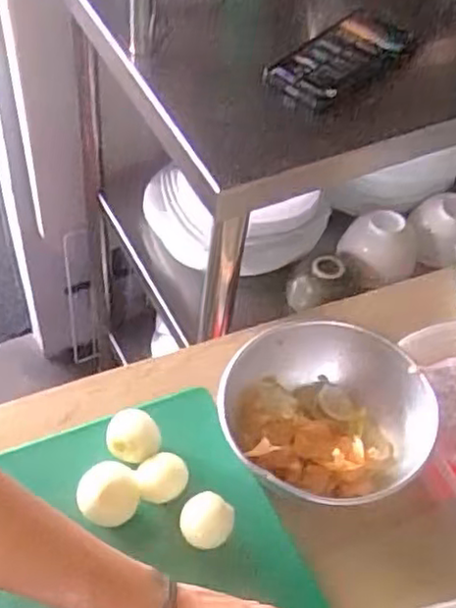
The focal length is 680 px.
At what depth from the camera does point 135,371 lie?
694 mm

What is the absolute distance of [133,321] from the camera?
1467mm

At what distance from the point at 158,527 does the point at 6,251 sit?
138.9 centimetres

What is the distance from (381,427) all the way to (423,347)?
0.343ft

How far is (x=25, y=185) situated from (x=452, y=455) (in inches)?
37.41

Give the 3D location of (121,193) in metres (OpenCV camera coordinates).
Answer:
(-0.182, -0.178, 1.185)

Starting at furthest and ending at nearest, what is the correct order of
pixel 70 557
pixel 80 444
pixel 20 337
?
1. pixel 20 337
2. pixel 80 444
3. pixel 70 557

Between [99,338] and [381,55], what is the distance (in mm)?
910

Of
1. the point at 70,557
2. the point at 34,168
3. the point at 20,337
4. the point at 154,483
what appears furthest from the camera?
the point at 20,337

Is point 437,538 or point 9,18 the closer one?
point 437,538

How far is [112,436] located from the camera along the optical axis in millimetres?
575

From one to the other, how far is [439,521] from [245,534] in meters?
0.18

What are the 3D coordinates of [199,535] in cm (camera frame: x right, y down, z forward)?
(-2.2, 18.9, 53.3)

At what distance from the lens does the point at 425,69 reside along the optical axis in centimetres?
124.8

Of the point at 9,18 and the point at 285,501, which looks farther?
the point at 9,18

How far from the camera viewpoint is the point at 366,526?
1.963 ft

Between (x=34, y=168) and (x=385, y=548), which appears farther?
(x=34, y=168)

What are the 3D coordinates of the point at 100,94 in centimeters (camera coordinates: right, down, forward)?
(-18.6, -29.1, 103.3)

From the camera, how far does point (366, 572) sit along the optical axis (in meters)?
0.58

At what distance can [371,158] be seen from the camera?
720 millimetres

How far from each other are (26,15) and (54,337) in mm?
751

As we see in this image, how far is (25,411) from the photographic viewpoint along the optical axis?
2.173 ft

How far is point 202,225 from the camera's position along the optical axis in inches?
40.12
